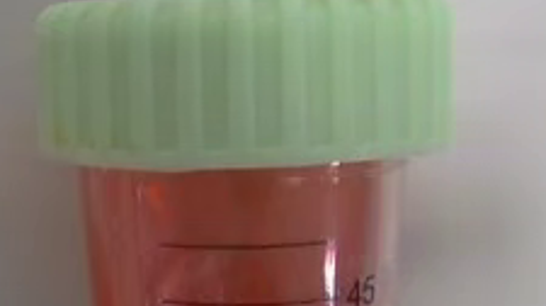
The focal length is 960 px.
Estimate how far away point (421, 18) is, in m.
0.072
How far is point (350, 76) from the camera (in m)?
0.070
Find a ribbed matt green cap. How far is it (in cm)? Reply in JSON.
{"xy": [224, 76], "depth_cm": 7.0}
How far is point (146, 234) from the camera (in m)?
0.076
